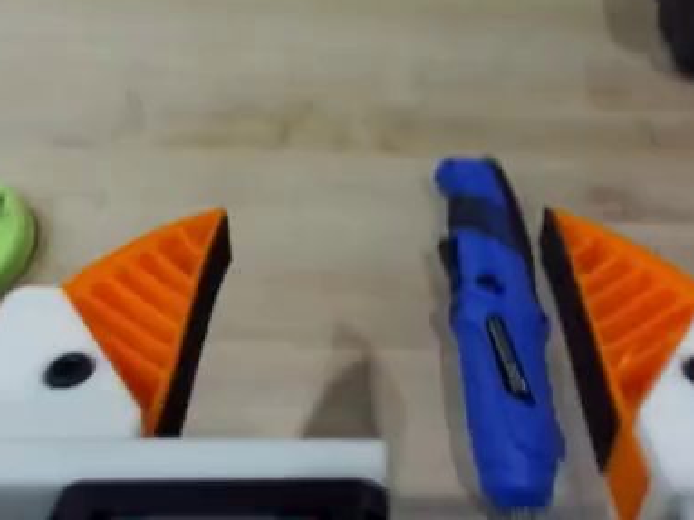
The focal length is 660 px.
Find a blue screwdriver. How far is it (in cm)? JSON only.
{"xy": [486, 249], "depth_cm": 38.8}
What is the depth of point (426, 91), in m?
0.492
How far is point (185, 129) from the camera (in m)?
0.475
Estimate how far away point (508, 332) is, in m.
0.360
